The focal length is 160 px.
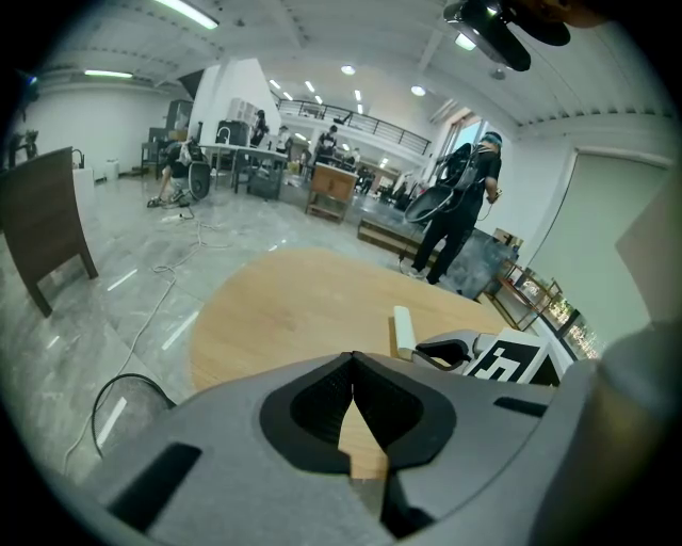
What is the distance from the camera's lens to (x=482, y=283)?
1676 mm

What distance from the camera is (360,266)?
478 millimetres

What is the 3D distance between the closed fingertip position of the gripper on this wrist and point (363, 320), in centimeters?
19.5

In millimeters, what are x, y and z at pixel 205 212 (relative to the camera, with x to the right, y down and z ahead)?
(-1562, -670, 1371)

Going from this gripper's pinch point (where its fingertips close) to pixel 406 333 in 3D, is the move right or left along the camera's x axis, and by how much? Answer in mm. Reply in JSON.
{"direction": "right", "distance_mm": 96}

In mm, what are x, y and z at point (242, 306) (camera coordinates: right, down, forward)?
(-171, 53, 233)

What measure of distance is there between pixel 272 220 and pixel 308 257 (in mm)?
1644

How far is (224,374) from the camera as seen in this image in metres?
0.145

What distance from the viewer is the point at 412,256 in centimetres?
219.5

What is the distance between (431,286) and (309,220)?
199.1cm

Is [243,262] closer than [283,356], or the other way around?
[283,356]

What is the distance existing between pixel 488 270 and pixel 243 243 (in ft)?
8.495

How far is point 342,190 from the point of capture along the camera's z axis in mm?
2128

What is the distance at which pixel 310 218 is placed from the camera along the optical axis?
225.1 centimetres

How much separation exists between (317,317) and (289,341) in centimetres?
6.7

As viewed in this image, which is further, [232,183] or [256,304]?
[232,183]

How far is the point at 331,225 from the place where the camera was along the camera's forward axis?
2285 millimetres

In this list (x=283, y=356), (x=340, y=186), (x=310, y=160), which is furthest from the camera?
(x=310, y=160)

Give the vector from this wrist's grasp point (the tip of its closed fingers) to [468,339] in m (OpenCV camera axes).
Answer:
(0.158, 0.038, 0.075)

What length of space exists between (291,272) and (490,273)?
2257mm

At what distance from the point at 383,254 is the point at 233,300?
1887 mm

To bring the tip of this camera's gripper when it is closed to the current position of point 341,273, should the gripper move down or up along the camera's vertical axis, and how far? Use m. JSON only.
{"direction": "up", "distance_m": 0.054}

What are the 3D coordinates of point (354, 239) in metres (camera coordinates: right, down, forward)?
(0.084, -0.452, 2.089)

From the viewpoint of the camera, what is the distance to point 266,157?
6.542 feet

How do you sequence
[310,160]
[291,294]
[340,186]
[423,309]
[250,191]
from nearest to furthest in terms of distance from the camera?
1. [291,294]
2. [423,309]
3. [340,186]
4. [250,191]
5. [310,160]

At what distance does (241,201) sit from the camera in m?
2.014
